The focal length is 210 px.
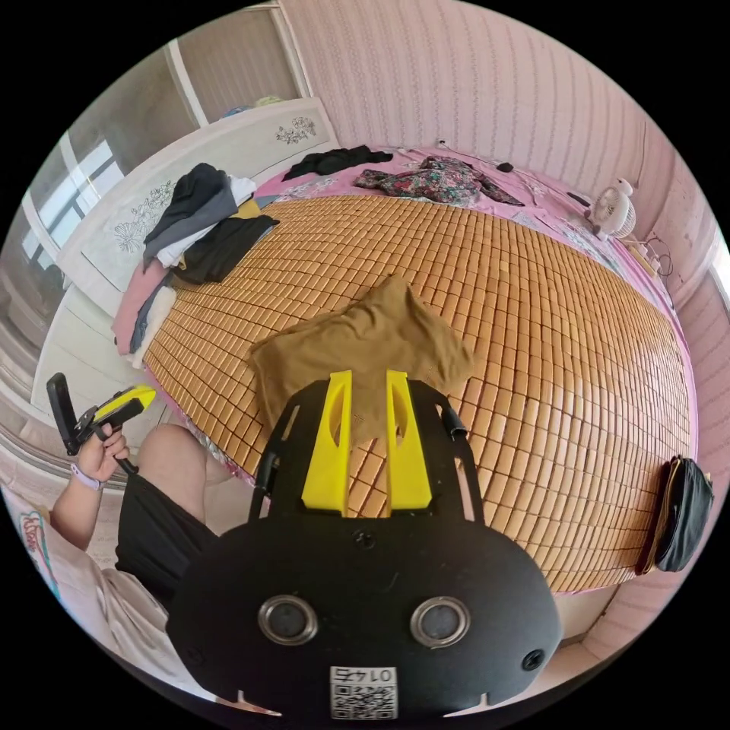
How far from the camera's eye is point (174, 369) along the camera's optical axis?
403 millimetres

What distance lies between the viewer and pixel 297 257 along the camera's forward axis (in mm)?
482

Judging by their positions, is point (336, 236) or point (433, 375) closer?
point (433, 375)

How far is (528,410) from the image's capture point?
0.850 feet

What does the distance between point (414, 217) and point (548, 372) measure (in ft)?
1.708

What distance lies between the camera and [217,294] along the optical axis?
1.595ft

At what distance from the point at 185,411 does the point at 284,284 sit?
1.172 feet

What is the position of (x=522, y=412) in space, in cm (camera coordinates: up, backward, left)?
(-6.1, -26.0, -23.0)

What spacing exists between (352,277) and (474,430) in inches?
14.15

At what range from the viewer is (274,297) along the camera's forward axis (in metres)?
0.428

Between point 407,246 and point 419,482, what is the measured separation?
50.4 centimetres

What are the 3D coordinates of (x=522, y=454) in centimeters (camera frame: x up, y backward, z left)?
(-11.7, -23.7, -21.9)

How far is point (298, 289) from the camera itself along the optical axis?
0.427 metres

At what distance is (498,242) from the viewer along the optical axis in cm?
42.0

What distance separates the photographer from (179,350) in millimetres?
429

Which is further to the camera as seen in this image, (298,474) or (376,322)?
(376,322)

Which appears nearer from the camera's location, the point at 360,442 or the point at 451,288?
the point at 360,442

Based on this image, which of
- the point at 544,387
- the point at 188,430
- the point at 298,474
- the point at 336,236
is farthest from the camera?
the point at 336,236

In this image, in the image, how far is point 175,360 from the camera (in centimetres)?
41.7

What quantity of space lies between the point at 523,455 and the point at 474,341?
0.190 meters

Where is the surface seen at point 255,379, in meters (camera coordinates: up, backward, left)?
(-0.015, -0.347, 0.195)

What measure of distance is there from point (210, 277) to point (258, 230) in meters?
0.212

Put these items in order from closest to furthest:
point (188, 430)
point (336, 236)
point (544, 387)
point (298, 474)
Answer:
1. point (298, 474)
2. point (544, 387)
3. point (188, 430)
4. point (336, 236)
